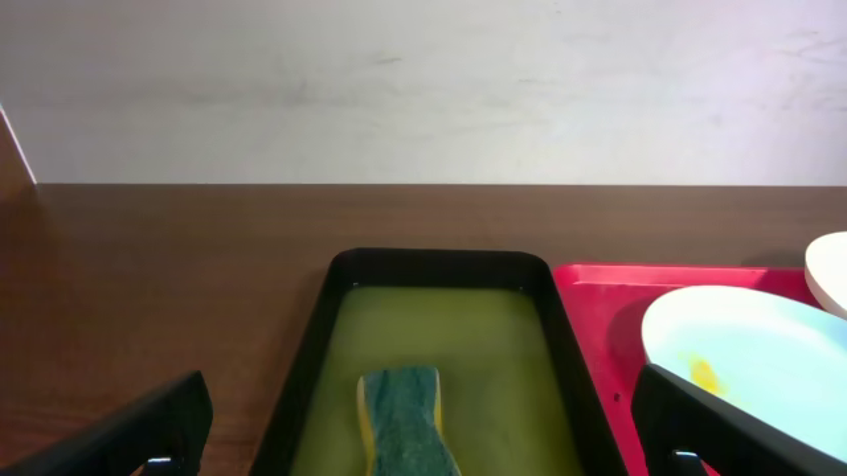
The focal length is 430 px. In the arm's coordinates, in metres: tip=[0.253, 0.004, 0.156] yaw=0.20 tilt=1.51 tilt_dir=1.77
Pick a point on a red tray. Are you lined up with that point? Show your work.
Red tray: at (606, 291)
Spot straight below the gripper: below the picture
Gap right in the picture ~ 0.174 m
Gap up in the picture ~ 0.262 m
Picture right, in the arm's axes = (cos(yaw), sin(yaw)) = (cos(0.20), sin(0.20)) = (0.980, 0.199)
Picture up, in the arm's axes = (-sin(yaw), cos(yaw)) = (-0.199, 0.980)
Move = gap right * picture right + gap up * picture up = 0.174 * (0.980, 0.199) + 0.262 * (-0.199, 0.980) = (0.118, 0.291) m
Target = tip + move = (0.253, 0.004) + (0.118, 0.291) = (0.371, 0.295) m
Distance to move = sqrt(0.118**2 + 0.291**2) = 0.314 m
Lined up (within 0.02 m)? 0.314 >= 0.02, so no
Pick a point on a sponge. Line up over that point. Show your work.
Sponge: at (399, 392)
Spot straight below the gripper: below the picture
Gap right in the picture ~ -0.014 m
Gap up in the picture ~ 0.122 m
Picture right, in the arm's axes = (cos(yaw), sin(yaw)) = (cos(0.20), sin(0.20)) = (0.980, 0.199)
Picture up, in the arm's axes = (-sin(yaw), cos(yaw)) = (-0.199, 0.980)
Move = gap right * picture right + gap up * picture up = -0.014 * (0.980, 0.199) + 0.122 * (-0.199, 0.980) = (-0.038, 0.117) m
Target = tip + move = (0.253, 0.004) + (-0.038, 0.117) = (0.215, 0.121) m
Distance to move = sqrt((-0.038)**2 + 0.117**2) = 0.123 m
Lined up already (within 0.02 m)? 0.123 >= 0.02, so no
